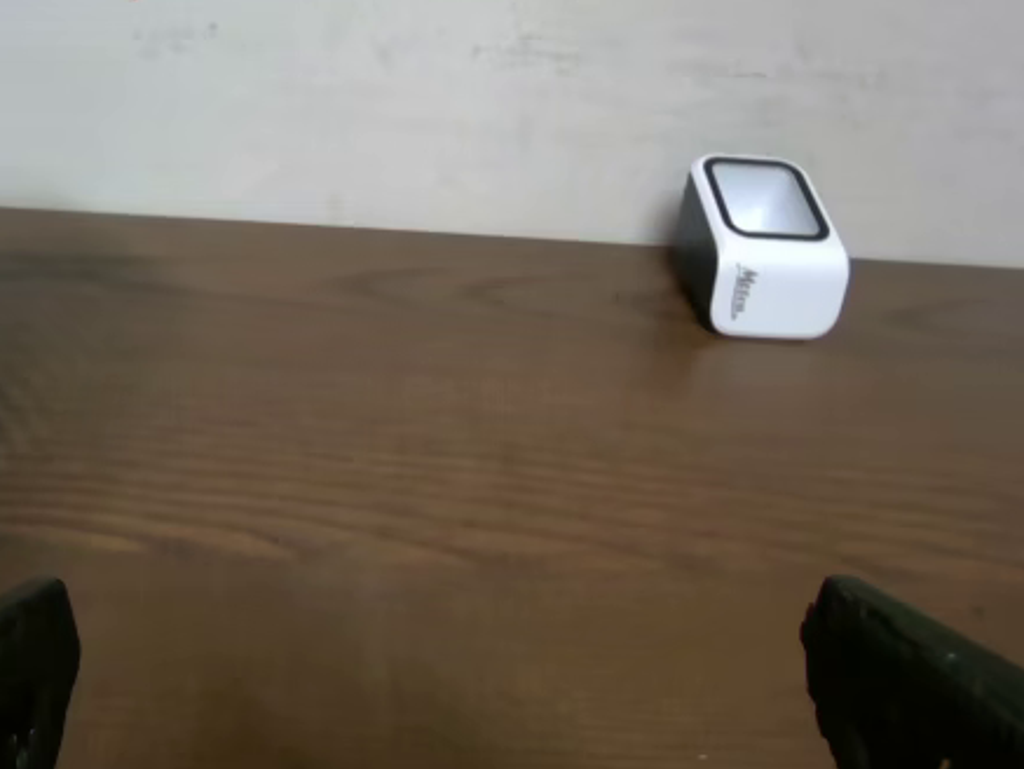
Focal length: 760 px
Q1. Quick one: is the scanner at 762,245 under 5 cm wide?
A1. Nope.

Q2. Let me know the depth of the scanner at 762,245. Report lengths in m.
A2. Roughly 0.475 m.

